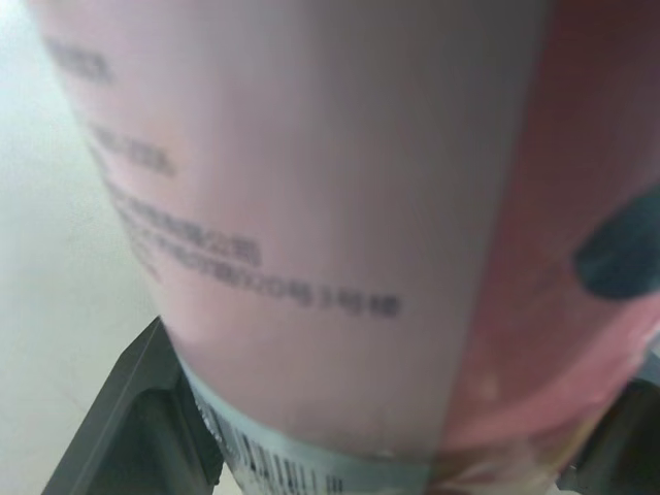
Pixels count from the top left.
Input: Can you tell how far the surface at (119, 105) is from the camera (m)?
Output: 0.044 meters.
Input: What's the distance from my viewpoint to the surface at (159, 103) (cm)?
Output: 4.0 centimeters.
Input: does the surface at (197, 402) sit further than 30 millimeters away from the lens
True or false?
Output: True.
